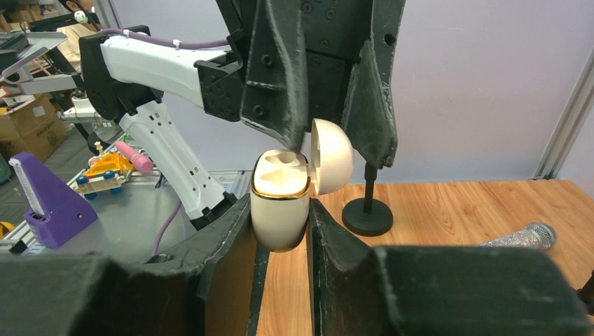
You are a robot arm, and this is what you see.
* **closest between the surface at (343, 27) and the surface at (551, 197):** surface at (343, 27)
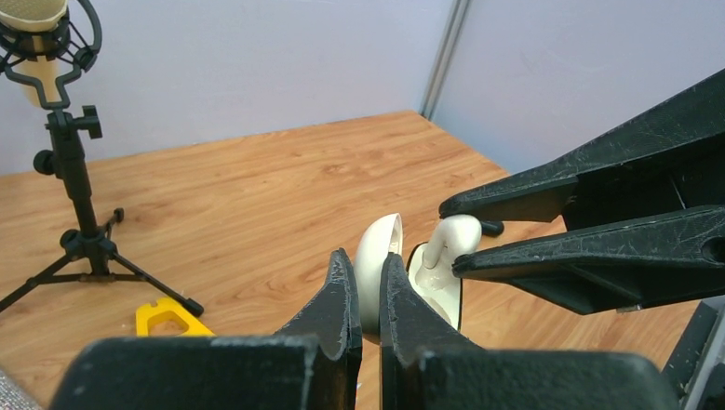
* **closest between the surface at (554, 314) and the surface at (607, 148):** surface at (607, 148)
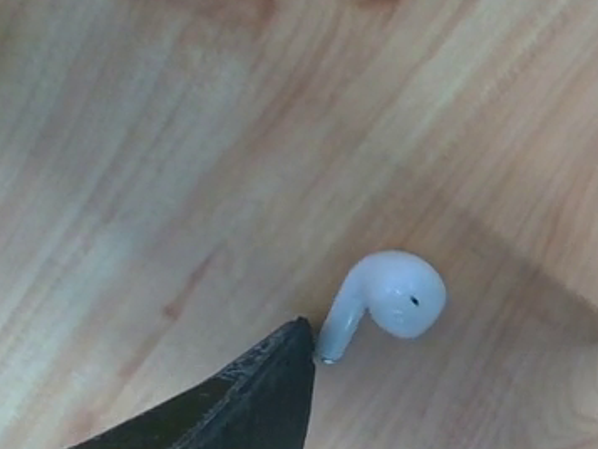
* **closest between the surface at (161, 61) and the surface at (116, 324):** surface at (161, 61)
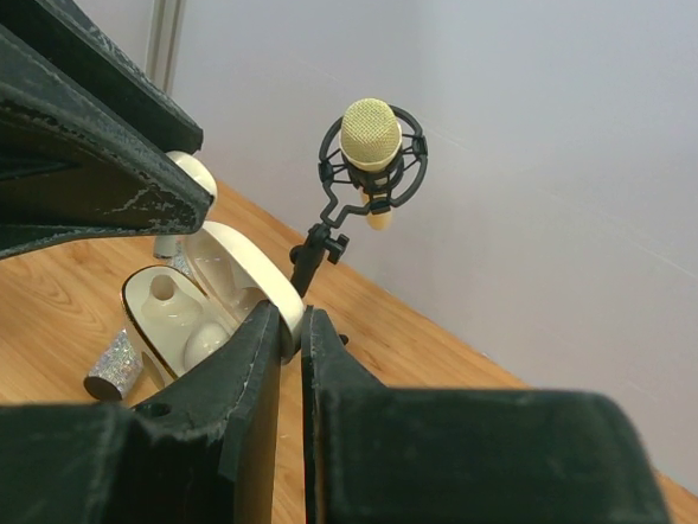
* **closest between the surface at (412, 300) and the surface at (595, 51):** surface at (595, 51)
